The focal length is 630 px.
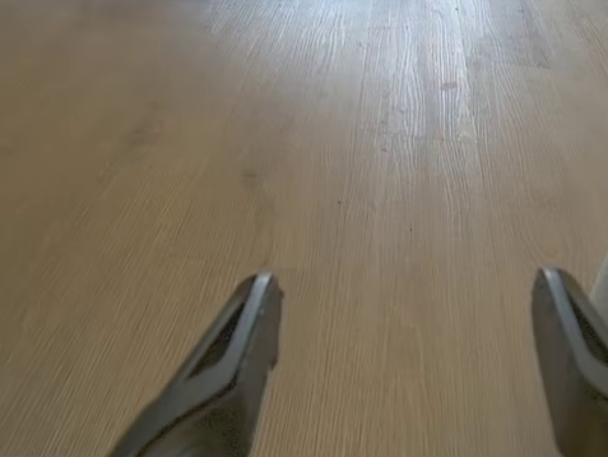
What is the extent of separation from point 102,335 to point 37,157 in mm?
304

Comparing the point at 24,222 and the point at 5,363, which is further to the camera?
the point at 24,222

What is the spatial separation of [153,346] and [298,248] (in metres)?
0.18

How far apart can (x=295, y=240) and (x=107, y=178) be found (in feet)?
0.80

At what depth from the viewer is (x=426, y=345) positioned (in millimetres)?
611

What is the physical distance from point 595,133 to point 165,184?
63.1 cm

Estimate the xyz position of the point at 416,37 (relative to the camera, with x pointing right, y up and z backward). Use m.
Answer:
(0.206, 0.354, -1.135)

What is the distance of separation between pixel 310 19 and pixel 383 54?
0.578 ft

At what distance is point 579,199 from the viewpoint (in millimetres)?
789

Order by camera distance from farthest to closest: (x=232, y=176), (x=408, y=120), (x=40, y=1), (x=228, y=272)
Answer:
(x=40, y=1) → (x=408, y=120) → (x=232, y=176) → (x=228, y=272)

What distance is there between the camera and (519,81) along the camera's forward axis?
1030 mm

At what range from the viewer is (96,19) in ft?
3.67

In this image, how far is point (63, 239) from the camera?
28.00 inches

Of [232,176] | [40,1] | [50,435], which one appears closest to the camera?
[50,435]

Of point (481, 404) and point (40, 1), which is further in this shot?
point (40, 1)

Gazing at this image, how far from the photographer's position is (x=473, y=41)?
1132 mm

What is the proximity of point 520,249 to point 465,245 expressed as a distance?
66 mm

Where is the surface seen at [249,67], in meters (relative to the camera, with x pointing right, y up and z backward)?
(-0.086, 0.258, -1.017)

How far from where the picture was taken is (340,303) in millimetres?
650

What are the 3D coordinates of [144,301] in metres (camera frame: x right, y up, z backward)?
(-0.152, -0.070, -0.646)

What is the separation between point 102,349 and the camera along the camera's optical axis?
23.84 inches

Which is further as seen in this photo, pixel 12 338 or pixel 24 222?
pixel 24 222

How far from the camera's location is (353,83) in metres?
0.99
